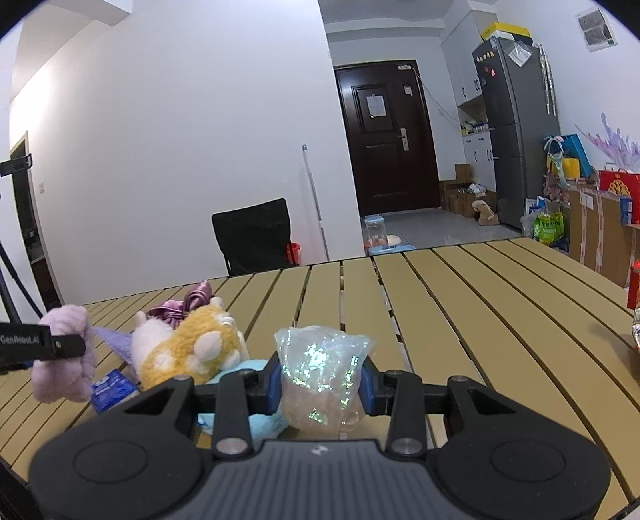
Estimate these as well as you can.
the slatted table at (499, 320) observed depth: 0.280 m
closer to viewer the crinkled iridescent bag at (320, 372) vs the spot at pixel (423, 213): the crinkled iridescent bag at (320, 372)
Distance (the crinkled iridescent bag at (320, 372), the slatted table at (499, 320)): 0.251 m
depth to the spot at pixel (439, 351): 0.258 m
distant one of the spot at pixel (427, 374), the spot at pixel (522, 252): the spot at pixel (522, 252)
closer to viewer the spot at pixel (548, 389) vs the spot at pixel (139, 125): the spot at pixel (548, 389)
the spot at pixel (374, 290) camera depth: 0.414 m
